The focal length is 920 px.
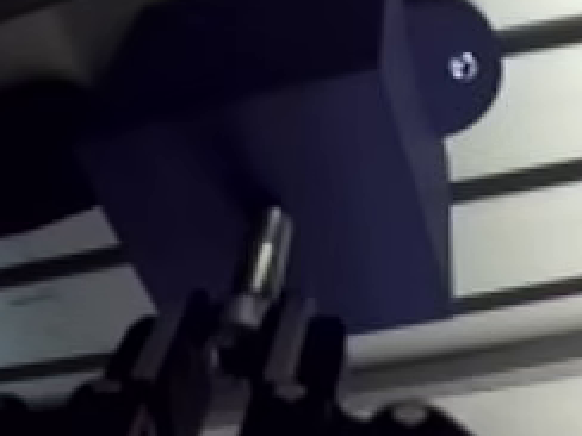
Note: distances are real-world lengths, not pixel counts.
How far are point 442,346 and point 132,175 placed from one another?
0.17 metres

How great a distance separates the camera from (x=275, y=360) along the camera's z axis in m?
0.15

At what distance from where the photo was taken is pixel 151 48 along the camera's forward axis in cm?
23.4

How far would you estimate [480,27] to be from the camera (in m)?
0.25

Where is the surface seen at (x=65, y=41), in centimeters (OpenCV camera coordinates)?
(-7.0, -5.4, 27.2)

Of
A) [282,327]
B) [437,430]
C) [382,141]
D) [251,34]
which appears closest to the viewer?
[437,430]

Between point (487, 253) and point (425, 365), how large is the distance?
0.06m

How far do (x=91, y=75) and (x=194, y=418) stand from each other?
148 mm

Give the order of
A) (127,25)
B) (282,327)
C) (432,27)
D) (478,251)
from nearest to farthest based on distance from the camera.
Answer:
(282,327)
(432,27)
(127,25)
(478,251)

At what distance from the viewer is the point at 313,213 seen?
21.2 cm

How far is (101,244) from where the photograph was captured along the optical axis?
32.1 centimetres

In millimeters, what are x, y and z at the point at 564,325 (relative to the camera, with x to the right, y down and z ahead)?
(100, 39, 324)

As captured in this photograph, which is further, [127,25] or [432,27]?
[127,25]

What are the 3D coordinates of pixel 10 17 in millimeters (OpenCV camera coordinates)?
(-87, -61, 268)

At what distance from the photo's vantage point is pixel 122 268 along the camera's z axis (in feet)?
1.07

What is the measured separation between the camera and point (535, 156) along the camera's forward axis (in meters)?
0.28

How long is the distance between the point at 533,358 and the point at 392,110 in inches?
6.64

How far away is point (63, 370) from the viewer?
37.0 centimetres

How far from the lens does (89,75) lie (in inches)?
10.97

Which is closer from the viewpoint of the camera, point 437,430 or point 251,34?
point 437,430

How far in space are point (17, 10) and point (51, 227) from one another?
8.3 cm

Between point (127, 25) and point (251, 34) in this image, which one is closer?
point (251, 34)

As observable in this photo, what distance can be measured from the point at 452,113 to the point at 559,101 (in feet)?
0.12
